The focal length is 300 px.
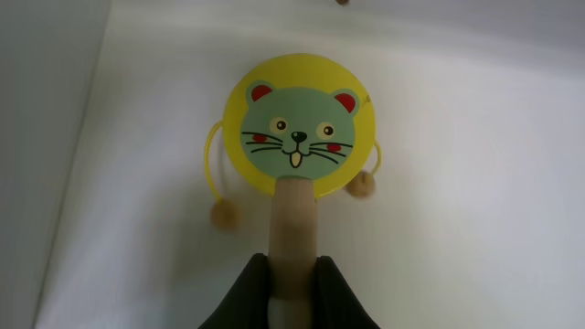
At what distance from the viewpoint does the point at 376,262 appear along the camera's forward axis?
126mm

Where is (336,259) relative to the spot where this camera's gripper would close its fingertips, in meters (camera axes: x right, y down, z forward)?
(0.018, 0.007, 0.023)

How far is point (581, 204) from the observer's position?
156mm

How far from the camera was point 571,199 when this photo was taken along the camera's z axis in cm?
15.6

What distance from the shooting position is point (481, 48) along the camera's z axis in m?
0.167

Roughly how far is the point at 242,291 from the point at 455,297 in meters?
0.105

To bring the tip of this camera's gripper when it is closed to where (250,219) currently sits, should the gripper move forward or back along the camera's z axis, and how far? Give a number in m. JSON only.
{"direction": "forward", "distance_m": 0.019}

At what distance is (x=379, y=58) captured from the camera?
15.1cm

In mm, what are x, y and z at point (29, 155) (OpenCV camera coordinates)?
(-84, -4, 95)

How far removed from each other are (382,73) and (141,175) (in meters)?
0.120

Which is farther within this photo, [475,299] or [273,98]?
[475,299]

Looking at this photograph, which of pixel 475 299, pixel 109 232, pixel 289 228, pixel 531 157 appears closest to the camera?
pixel 289 228

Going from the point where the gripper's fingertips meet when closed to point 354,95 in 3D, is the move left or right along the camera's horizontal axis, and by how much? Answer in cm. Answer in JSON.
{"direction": "right", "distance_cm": 1.9}

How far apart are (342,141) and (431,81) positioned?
3.65 inches

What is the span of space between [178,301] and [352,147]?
81 mm

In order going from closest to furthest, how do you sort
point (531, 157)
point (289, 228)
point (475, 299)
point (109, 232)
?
point (289, 228), point (109, 232), point (475, 299), point (531, 157)

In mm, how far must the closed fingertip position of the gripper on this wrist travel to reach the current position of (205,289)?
36

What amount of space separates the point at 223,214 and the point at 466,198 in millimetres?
113

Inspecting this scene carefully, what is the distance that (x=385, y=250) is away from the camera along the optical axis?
5.02 inches

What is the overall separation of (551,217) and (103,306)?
203 mm

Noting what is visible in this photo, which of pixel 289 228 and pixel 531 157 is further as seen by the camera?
pixel 531 157

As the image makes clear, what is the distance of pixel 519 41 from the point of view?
175 mm

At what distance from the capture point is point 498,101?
0.528 ft

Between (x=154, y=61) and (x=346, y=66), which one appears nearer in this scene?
(x=154, y=61)

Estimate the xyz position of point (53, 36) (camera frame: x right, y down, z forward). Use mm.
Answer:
(-83, -46, 104)

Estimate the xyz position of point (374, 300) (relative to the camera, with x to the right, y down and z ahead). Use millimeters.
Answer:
(34, 54, 121)

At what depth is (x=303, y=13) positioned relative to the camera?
0.148m
